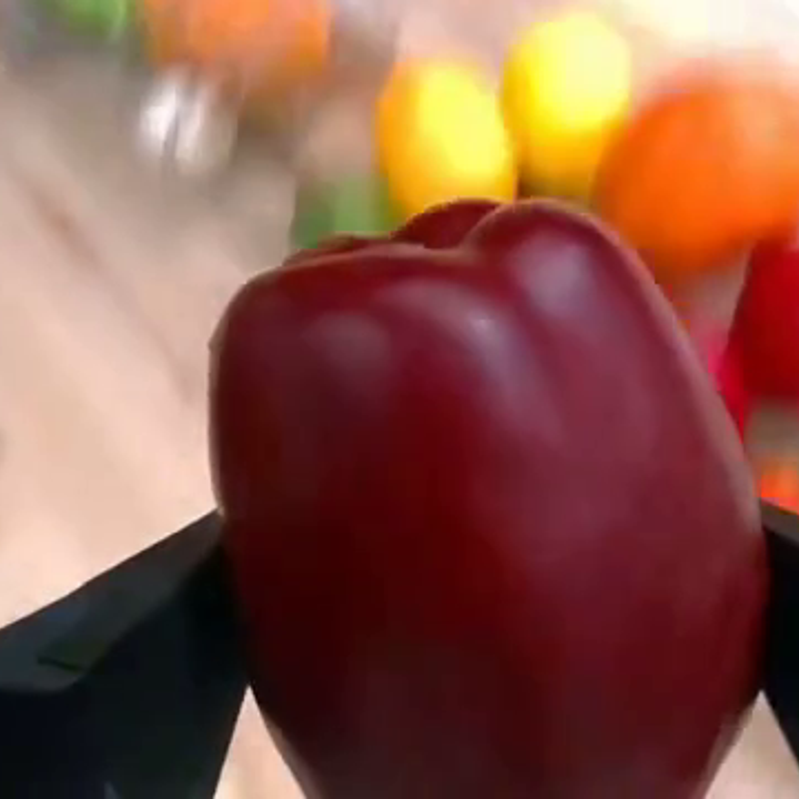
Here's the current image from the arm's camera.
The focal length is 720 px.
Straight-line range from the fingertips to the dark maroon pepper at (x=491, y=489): 4.9 centimetres.
